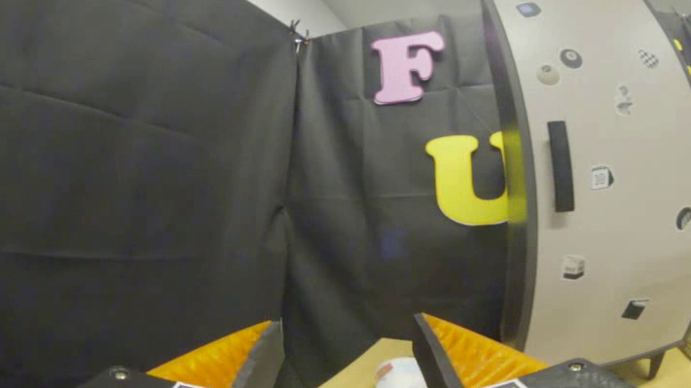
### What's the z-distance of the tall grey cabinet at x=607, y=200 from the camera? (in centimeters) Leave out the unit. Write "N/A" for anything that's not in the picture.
33.9

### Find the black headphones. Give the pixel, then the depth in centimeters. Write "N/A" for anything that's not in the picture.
N/A

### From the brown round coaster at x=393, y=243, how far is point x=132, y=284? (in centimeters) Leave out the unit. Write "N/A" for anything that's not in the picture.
N/A

